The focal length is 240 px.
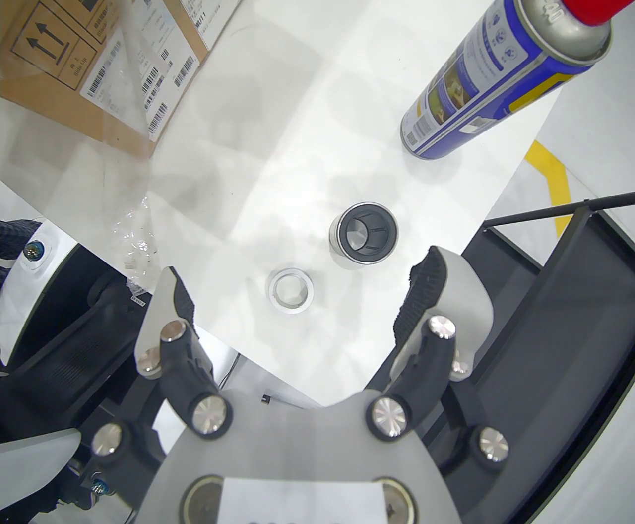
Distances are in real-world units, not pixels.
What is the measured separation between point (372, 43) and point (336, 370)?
372 mm

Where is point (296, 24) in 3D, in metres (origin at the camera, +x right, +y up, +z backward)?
(-0.007, 0.257, -0.251)

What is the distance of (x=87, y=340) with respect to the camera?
1.808 ft

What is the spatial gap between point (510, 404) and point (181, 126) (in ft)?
2.551

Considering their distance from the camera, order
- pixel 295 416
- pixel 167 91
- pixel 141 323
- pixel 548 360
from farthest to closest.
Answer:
pixel 141 323 > pixel 548 360 > pixel 167 91 > pixel 295 416

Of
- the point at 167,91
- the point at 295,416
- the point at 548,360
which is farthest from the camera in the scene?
the point at 548,360

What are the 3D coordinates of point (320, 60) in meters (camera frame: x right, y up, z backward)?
(0.019, 0.214, -0.252)

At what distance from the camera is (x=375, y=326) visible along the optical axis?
26.5 cm

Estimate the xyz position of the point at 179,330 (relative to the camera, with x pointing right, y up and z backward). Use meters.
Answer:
(-0.044, -0.027, -0.083)

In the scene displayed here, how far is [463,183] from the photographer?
25.4 centimetres

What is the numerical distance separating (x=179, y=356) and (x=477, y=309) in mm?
101

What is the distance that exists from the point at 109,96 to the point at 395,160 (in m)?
0.258

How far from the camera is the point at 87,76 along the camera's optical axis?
0.137m

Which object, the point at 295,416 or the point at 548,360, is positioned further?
the point at 548,360

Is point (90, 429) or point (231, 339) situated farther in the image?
point (90, 429)

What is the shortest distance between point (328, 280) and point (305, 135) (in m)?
0.162

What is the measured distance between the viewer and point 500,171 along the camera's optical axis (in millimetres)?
252

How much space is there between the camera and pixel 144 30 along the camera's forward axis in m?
0.173

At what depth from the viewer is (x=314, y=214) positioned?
26.2cm

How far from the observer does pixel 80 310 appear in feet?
2.007

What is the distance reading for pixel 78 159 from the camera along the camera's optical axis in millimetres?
262

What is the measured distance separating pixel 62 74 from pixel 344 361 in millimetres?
326

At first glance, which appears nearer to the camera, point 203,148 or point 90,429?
point 203,148
